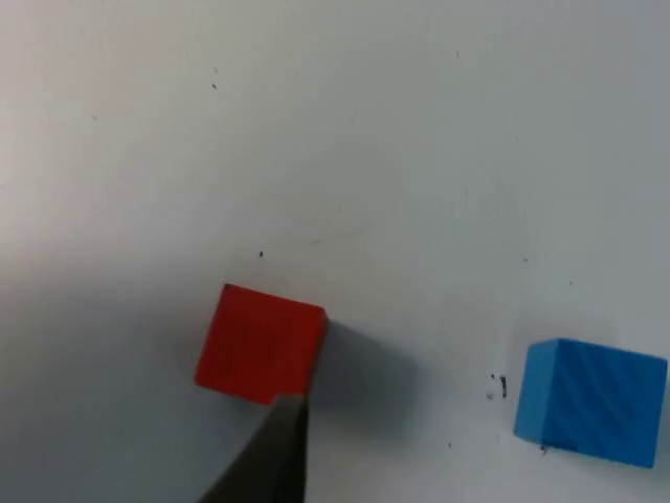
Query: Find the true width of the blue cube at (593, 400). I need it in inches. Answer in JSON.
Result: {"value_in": 2.6}
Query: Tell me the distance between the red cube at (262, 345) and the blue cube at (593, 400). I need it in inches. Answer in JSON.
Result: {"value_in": 5.9}
